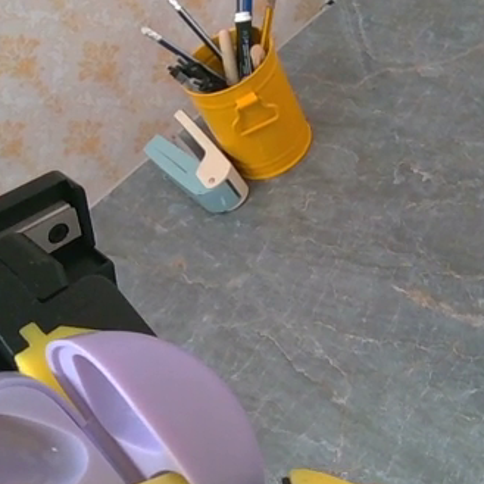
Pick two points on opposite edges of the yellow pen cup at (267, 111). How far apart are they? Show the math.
Physical span ≈ 8.6 cm
Endpoints: (220, 142), (295, 94)
Span in pixels = sqrt((295 - 220)^2 + (142 - 94)^2) = 89 px
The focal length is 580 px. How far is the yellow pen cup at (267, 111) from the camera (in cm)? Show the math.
Distance from the camera = focal length * physical span / span in pixels = 580 * 8.6 / 89 = 56.0 cm
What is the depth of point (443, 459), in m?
0.377
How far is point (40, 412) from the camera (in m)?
0.088
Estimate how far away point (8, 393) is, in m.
0.086
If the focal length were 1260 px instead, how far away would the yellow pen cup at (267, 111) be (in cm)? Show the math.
Distance from the camera = focal length * physical span / span in pixels = 1260 * 8.6 / 89 = 121.8 cm
